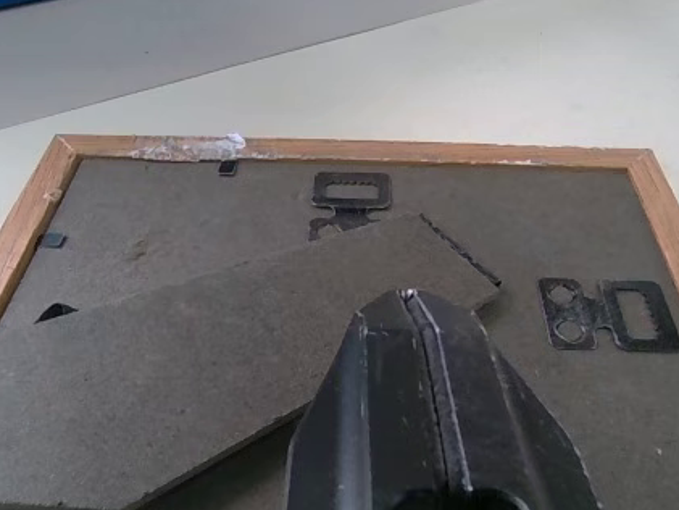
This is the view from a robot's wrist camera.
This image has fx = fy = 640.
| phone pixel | Not in this picture |
| fold-out stand pixel | column 192, row 367 |
